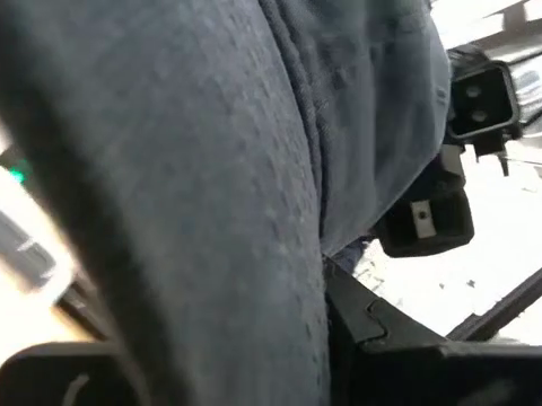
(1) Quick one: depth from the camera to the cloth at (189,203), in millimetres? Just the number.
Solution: 51
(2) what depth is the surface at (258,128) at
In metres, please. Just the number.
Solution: 0.063
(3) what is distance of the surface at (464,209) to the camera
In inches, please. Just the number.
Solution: 9.3
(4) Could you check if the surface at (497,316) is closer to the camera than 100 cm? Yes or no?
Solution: yes
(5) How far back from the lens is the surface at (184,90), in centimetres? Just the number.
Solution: 5.2
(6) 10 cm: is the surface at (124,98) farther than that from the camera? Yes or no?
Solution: no
